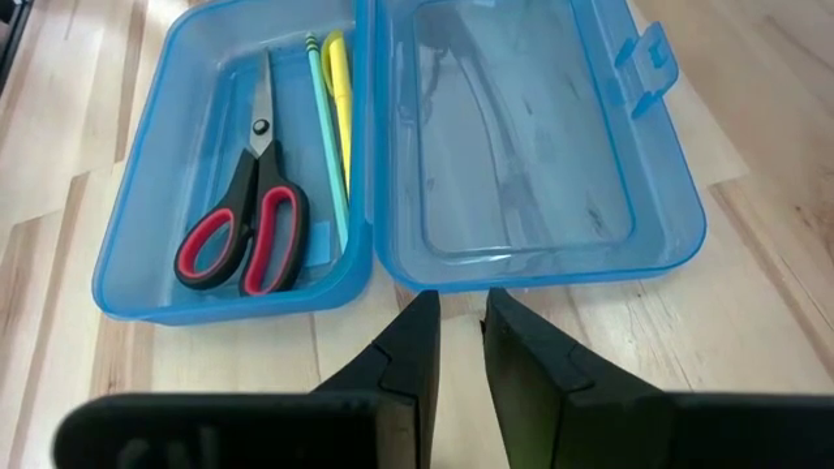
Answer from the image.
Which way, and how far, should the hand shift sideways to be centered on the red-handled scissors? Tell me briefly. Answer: 4 inches left, roughly.
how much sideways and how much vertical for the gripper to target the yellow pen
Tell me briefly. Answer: Slide 3 inches left and 3 inches up.
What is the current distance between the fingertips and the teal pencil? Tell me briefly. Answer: That's about 7 inches.
